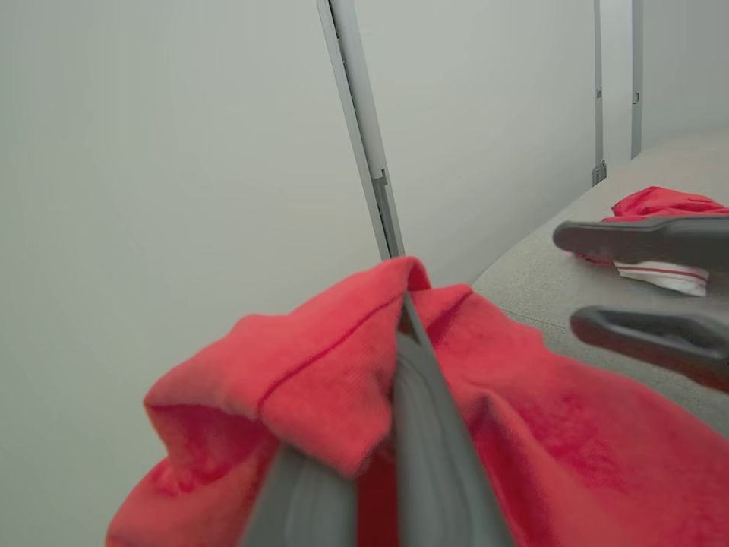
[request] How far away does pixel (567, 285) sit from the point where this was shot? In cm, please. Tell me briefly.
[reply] The depth of pixel (567, 285) is 48.3 centimetres.
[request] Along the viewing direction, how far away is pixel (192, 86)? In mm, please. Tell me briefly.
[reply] Looking through the camera, pixel (192, 86) is about 520 millimetres away.
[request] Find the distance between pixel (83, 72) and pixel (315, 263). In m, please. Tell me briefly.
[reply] The 3D distance between pixel (83, 72) and pixel (315, 263) comes to 0.424 metres.
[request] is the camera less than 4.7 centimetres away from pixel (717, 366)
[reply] no
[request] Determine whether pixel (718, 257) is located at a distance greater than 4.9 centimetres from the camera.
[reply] yes
